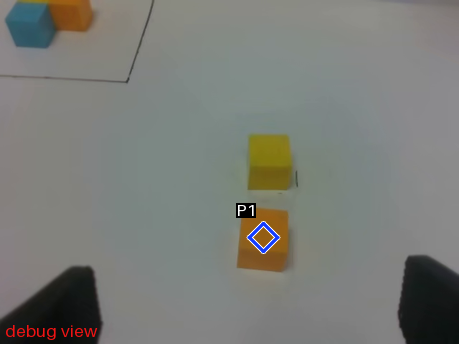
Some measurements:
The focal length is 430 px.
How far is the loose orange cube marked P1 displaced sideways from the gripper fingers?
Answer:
right by 2.5 centimeters
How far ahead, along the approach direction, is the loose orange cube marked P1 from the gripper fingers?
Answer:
21.0 centimeters
